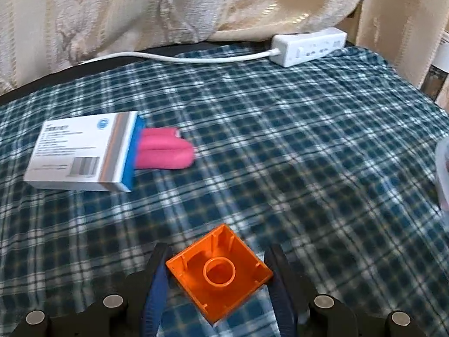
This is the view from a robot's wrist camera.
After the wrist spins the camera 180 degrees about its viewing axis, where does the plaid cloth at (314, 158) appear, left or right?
left
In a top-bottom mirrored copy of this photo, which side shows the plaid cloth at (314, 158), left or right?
right
